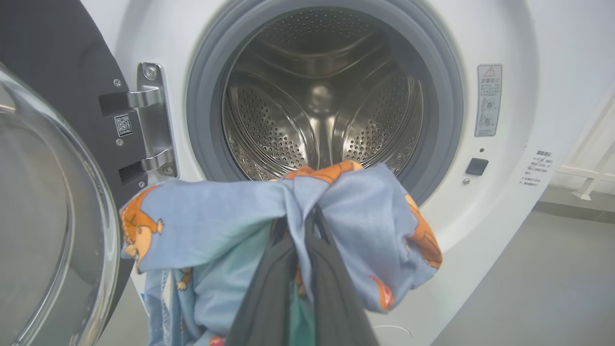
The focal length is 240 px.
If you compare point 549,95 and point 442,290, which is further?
point 442,290

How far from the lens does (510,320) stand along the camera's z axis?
584 mm

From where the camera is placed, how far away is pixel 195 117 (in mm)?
267

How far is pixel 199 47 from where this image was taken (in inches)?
9.10

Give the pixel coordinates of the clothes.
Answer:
(216, 216)

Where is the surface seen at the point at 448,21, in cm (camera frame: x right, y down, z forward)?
(13.5, -14.0, 21.8)

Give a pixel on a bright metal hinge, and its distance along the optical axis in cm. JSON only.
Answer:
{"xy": [153, 120], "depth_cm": 26.0}

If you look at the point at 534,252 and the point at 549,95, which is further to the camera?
the point at 534,252

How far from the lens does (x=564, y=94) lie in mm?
229

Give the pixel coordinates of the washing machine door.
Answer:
(48,231)

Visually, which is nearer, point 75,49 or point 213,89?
point 75,49

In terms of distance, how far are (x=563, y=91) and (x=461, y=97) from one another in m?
0.100

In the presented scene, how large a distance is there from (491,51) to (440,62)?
5.3 cm

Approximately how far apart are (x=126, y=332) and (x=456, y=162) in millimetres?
672

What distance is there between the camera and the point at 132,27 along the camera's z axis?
21.7cm

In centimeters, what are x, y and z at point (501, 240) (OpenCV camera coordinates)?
(27.1, 10.2, 32.0)

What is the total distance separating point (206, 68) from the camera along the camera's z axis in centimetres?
23.9

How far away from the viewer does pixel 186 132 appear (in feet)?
0.905

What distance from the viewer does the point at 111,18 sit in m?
0.206

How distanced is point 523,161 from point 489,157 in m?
0.034
